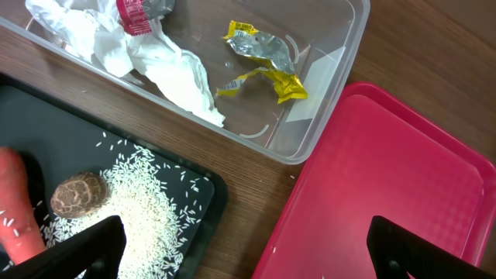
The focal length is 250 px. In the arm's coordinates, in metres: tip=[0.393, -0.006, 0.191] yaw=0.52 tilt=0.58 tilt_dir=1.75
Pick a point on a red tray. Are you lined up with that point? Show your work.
Red tray: pixel (390, 169)
Going straight down, the gripper lands at: (209, 184)
Error right in the picture ≈ 0.246 m
Error up in the picture ≈ 0.019 m
Picture right, in the arm's axes = (cos(yaw), sin(yaw)) = (cos(0.52), sin(0.52)) = (0.868, 0.497)
Picture up, in the arm's axes = (-sin(yaw), cos(yaw)) = (-0.497, 0.868)
Move = error right · picture right + error up · picture up = 0.246 · (0.868, 0.497) + 0.019 · (-0.497, 0.868) = (0.204, 0.139) m
Goal = tip + move = (0.393, -0.006) + (0.204, 0.139) = (0.597, 0.133) m
Distance to move = √(0.204² + 0.139²) = 0.247 m
Lined up (within 0.02 m)? 0.247 ≥ 0.02, so no
